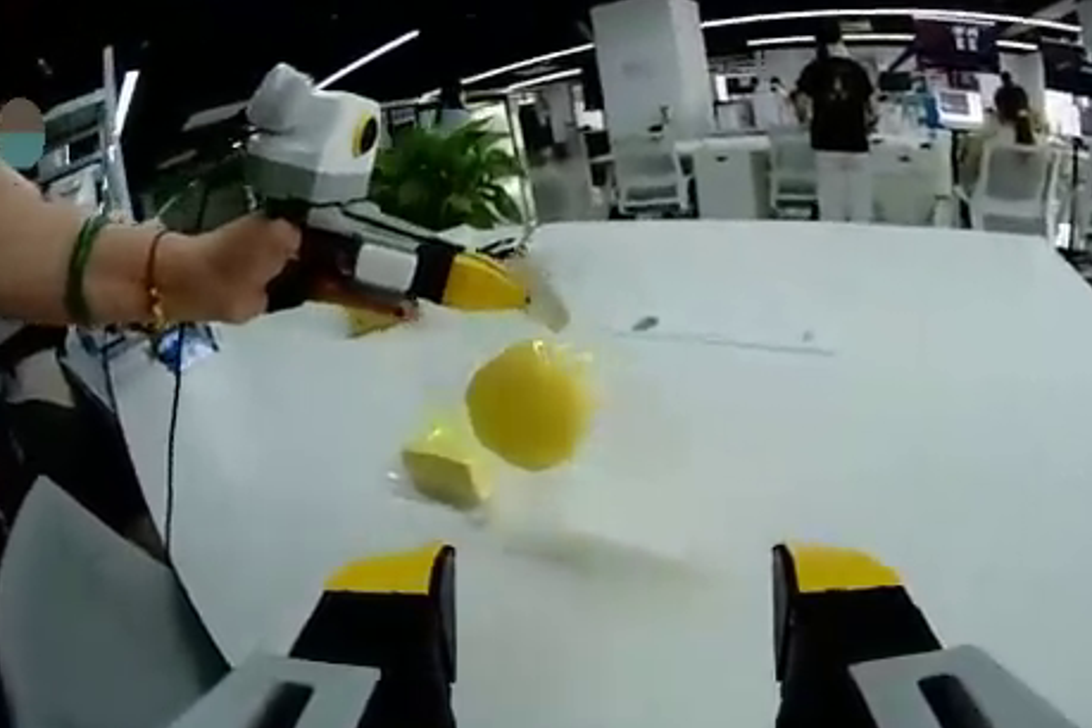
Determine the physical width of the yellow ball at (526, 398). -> 7.2 cm
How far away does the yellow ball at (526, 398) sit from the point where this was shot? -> 27.6 cm
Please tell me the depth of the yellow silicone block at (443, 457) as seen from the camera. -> 38.2 cm
